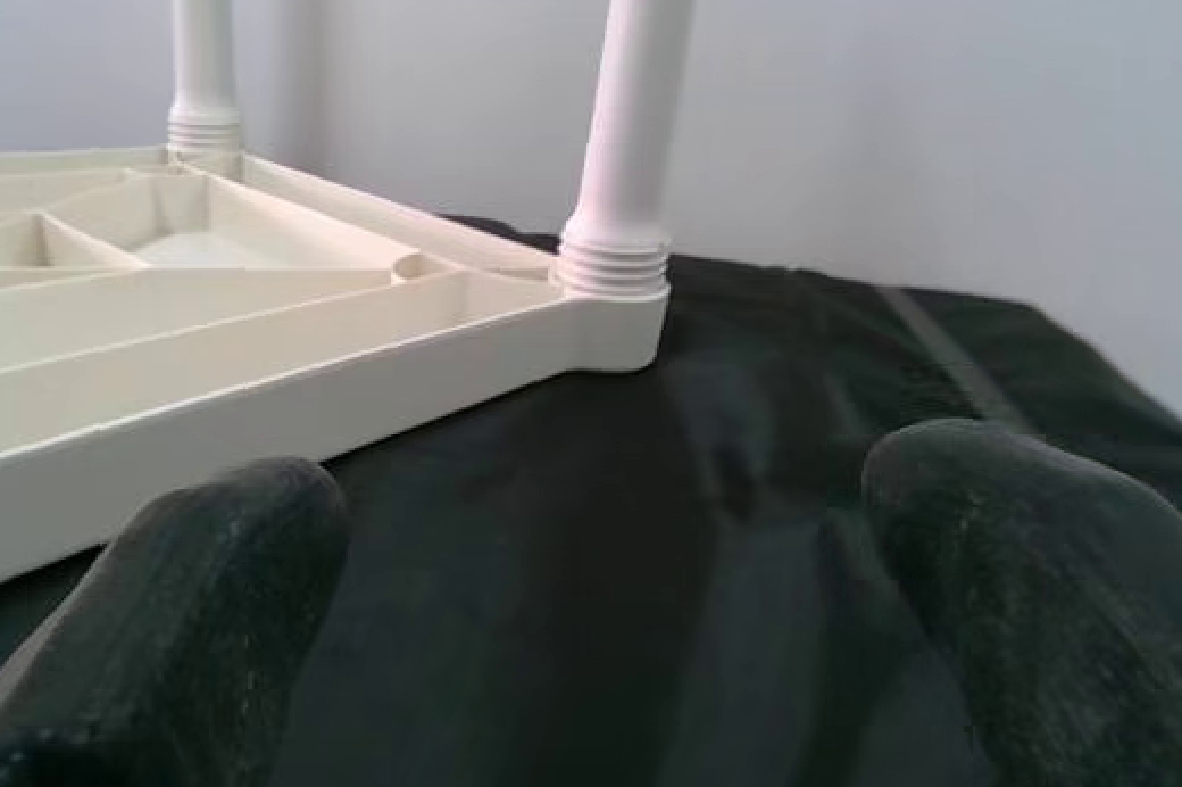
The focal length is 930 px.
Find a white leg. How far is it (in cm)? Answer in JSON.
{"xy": [205, 96], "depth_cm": 51.7}
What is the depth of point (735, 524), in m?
0.300
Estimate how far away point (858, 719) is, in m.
0.223
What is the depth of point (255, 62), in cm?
56.5
